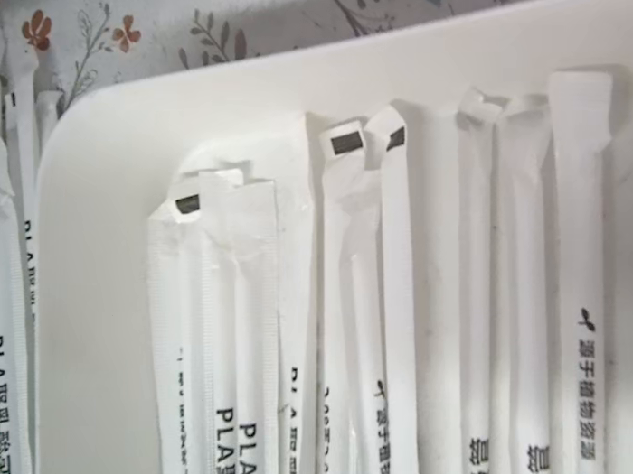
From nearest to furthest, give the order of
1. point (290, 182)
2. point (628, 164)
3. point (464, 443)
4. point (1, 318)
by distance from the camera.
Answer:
point (628, 164), point (464, 443), point (290, 182), point (1, 318)

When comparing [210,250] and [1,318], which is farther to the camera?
[1,318]

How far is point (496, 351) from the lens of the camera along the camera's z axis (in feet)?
0.52

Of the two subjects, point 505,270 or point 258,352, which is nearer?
point 505,270

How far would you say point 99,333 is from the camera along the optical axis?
198 millimetres

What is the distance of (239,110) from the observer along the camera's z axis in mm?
184

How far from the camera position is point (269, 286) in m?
0.19

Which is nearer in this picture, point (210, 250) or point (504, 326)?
point (504, 326)

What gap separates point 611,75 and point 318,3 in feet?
0.31

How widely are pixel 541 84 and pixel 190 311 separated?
0.411 ft

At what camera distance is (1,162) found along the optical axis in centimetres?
24.8

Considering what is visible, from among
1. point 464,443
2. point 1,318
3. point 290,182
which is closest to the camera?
point 464,443

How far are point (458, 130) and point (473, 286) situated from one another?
0.04 m

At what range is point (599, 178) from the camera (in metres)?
0.14

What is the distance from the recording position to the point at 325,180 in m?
0.18

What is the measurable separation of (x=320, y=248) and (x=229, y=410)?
0.179ft

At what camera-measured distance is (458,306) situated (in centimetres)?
16.3

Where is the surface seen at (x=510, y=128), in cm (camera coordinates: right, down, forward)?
(5.3, -2.7, 15.6)

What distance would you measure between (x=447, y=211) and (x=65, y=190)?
110mm

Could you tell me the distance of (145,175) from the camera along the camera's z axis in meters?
0.20

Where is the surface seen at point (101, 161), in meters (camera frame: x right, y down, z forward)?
(-0.061, -0.022, 0.195)

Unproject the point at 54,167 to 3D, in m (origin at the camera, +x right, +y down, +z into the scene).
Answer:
(-0.071, -0.019, 0.189)

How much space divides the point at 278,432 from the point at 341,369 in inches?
1.16
